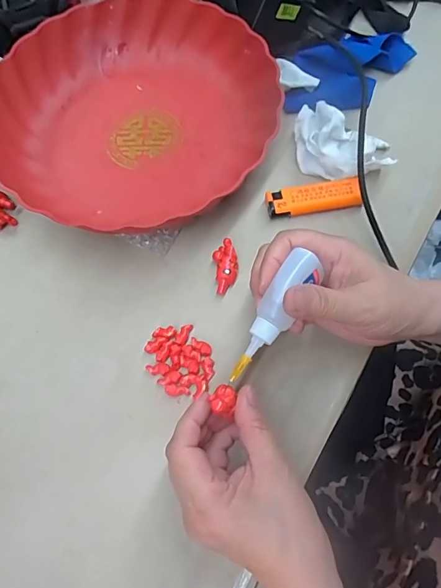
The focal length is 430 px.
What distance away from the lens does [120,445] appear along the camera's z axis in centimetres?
30.7

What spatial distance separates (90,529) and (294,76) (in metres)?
0.408

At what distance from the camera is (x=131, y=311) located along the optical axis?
34.4 centimetres

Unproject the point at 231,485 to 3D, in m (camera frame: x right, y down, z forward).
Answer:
(0.006, 0.107, 0.239)

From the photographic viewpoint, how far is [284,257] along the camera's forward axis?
273 millimetres

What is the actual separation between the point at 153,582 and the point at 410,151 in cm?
39.3

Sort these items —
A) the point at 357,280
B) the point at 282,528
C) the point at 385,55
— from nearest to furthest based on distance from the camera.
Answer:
the point at 282,528
the point at 357,280
the point at 385,55

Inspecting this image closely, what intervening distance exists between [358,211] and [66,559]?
33.2cm

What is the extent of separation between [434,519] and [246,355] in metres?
0.128

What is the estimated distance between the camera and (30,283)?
35.7 cm

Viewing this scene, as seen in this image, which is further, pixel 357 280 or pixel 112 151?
pixel 112 151

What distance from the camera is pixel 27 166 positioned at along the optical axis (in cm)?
37.9

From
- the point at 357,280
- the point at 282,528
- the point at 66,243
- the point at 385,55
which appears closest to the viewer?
the point at 282,528

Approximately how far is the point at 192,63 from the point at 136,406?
318mm

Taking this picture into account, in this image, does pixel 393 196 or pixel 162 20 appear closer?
pixel 393 196

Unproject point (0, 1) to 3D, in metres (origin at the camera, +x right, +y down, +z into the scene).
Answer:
(-0.207, -0.276, 0.406)

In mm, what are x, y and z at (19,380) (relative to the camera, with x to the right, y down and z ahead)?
(-154, 66, 329)

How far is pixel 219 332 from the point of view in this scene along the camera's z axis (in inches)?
13.06

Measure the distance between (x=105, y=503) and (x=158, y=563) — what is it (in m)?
0.052

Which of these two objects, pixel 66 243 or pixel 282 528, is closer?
pixel 282 528

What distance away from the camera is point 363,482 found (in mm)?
399

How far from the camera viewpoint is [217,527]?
8.95 inches

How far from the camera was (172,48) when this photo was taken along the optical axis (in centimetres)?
41.9
